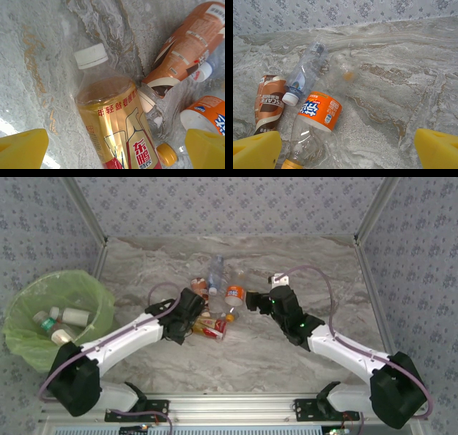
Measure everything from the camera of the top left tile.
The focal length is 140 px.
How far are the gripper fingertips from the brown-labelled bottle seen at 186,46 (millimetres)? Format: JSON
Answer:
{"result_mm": 138}
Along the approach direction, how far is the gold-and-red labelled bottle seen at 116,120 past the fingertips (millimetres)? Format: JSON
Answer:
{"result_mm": 29}
